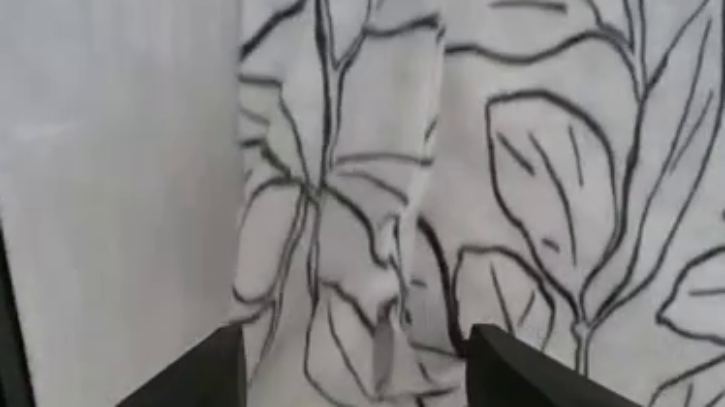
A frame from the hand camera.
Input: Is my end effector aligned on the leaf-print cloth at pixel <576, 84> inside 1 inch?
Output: no
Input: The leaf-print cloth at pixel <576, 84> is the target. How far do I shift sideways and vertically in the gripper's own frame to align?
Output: It's 4.8 centimetres to the right and 4.2 centimetres up.
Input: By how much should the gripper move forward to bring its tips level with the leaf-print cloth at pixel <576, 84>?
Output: 3.7 centimetres ahead.
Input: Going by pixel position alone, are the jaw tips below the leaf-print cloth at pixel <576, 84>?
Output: Yes.
